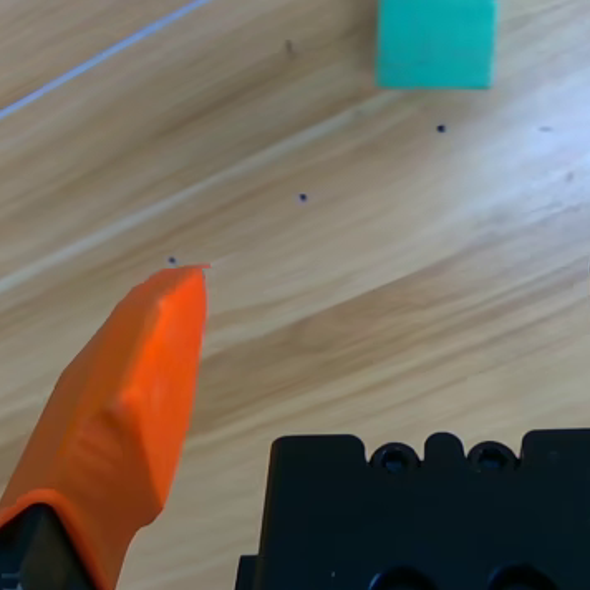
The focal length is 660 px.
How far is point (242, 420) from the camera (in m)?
0.330
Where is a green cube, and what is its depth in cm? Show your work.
Position in the image: (436, 9)
Opposite edges: (377, 25), (493, 28)
Span in pixels = √((493 - 377)² + (28 - 25)²) = 116 px
True span ≈ 3.9 cm
Distance = focal length · true span / span in pixels = 660 · 3.9 / 116 = 22.2 cm
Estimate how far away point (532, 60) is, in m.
0.262
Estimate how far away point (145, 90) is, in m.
0.280
